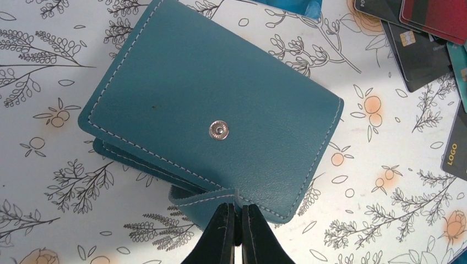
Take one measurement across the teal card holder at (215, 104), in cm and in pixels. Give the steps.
Actual size: about 10.3 cm
Edge pixels: (110, 65), (308, 185)
Apparent size = sqrt((308 - 110)^2 + (185 - 65)^2) = 232 px
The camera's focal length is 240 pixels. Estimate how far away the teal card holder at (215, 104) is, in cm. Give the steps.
Depth = focal length * actual size / apparent size = 240 * 10.3 / 232 = 10.7 cm
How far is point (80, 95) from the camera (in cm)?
11.3
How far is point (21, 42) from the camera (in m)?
0.11
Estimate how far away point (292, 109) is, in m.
0.11
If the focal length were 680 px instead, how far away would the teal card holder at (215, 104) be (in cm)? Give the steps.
Depth = focal length * actual size / apparent size = 680 * 10.3 / 232 = 30.2 cm
